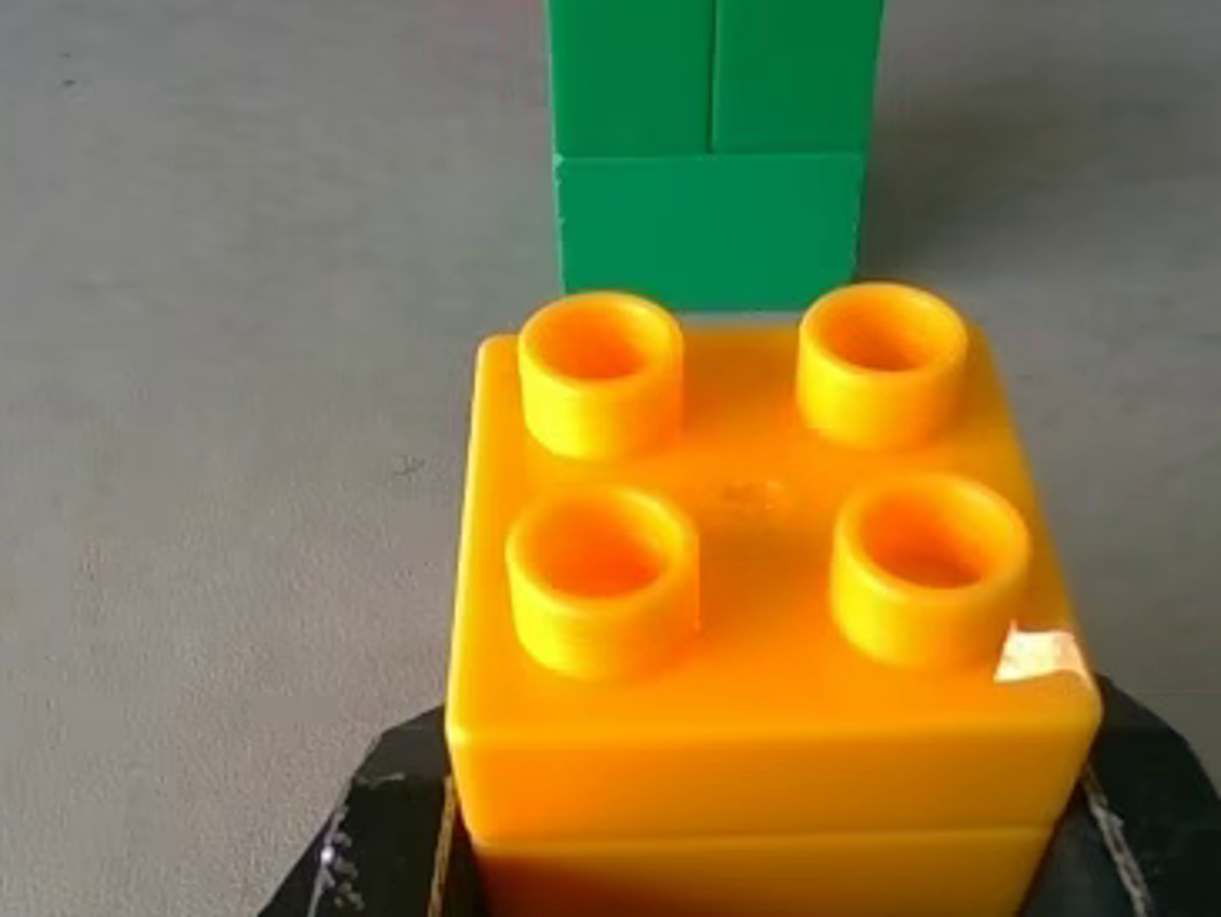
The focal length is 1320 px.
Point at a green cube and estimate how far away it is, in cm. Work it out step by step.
Location: (714, 232)
Edges: (560, 236), (858, 230)
Span in the image = √((858 − 560)² + (236 − 230)²) = 298 px
Real span ≈ 3.0 cm
Distance from the camera = focal length × real span ÷ span in the image = 1320 × 3.0 ÷ 298 = 13.3 cm
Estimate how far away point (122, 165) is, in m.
0.163
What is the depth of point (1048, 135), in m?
0.160
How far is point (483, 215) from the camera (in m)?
0.152
